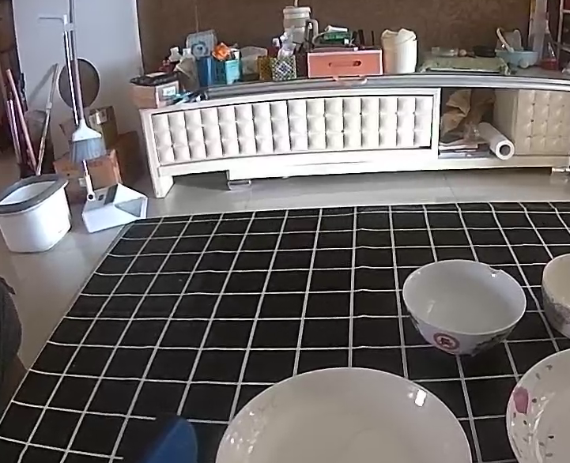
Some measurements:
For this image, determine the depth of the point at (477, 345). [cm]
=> Looks like 38 cm.
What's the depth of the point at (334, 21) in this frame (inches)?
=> Somewhere near 75 in.
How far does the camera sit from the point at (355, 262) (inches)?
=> Depth: 23 in.
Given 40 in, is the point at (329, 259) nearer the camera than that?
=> yes
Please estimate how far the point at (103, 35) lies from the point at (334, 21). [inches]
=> 42 in
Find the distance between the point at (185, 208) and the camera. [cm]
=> It's 186 cm away.
